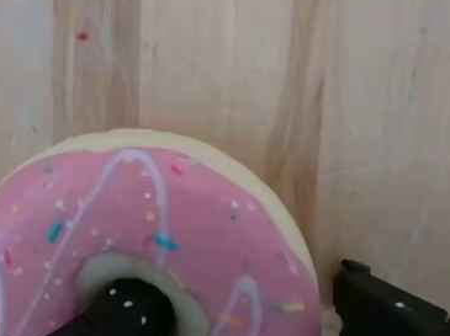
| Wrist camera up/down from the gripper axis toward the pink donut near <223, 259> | up |
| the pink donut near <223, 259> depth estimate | 8.0 centimetres |
